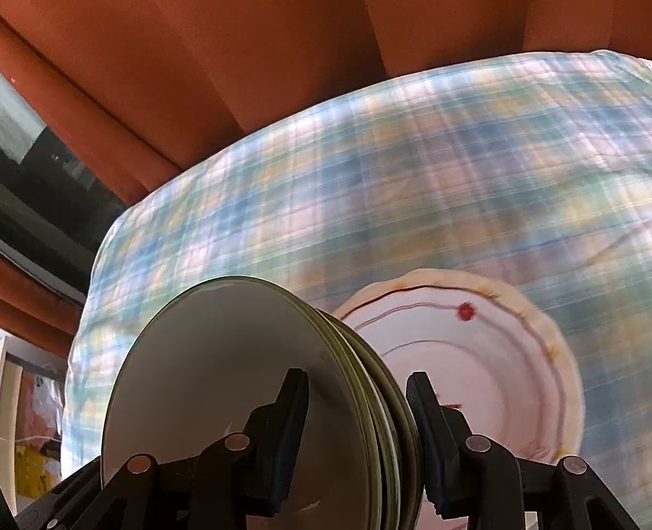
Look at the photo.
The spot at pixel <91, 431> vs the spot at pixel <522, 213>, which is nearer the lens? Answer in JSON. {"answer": "spot at pixel <522, 213>"}
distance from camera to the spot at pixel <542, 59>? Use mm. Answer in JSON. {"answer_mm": 358}
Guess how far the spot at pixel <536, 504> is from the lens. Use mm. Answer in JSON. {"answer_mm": 53}
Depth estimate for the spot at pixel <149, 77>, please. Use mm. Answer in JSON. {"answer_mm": 411}
